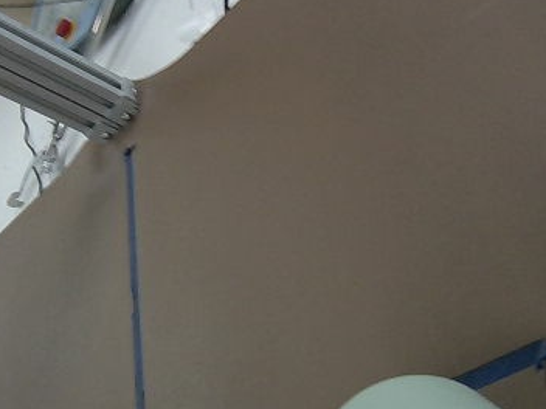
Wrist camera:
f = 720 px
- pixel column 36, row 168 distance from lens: 42.1 inches
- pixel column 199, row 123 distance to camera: 24.0 inches
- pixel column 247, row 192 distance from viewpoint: 20.9 inches
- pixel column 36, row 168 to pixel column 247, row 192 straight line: 25.1 inches
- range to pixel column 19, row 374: 27.4 inches
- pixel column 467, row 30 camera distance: 17.0 inches
